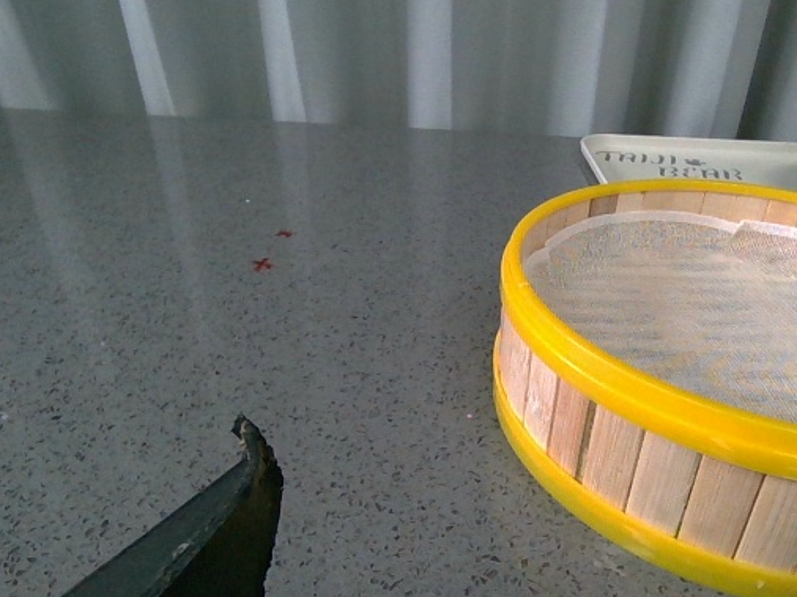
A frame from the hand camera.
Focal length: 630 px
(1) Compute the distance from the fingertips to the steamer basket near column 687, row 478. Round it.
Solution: about 11 cm
